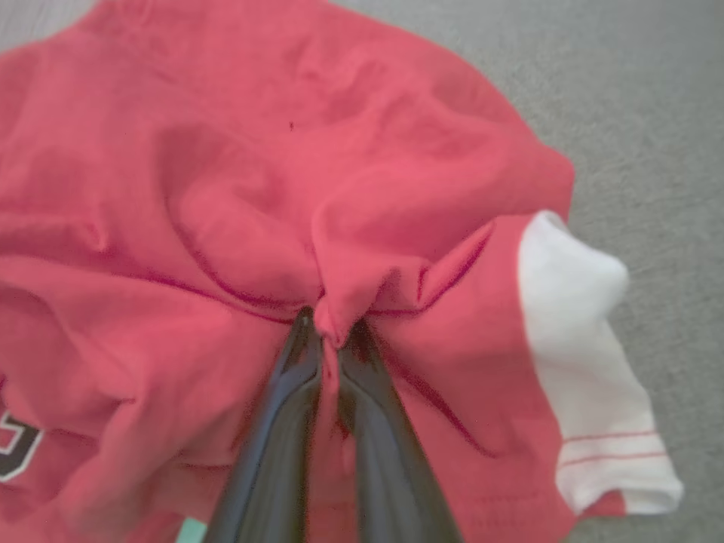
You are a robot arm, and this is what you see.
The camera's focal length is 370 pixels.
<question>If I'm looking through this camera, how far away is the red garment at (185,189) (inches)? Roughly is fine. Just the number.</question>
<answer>4</answer>
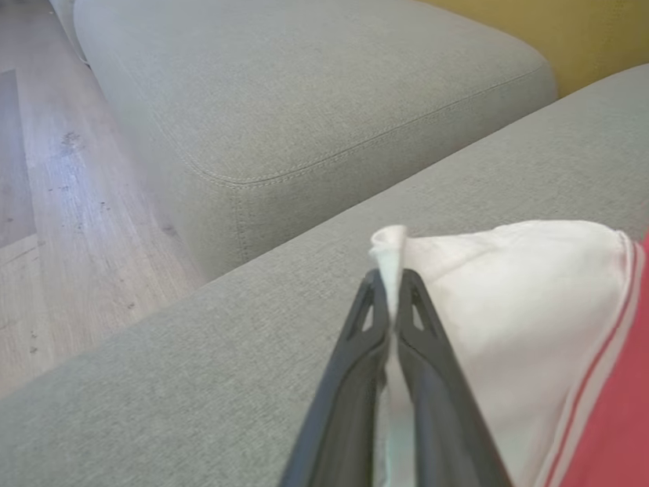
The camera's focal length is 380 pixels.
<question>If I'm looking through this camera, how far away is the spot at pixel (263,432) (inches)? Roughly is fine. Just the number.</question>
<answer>7</answer>
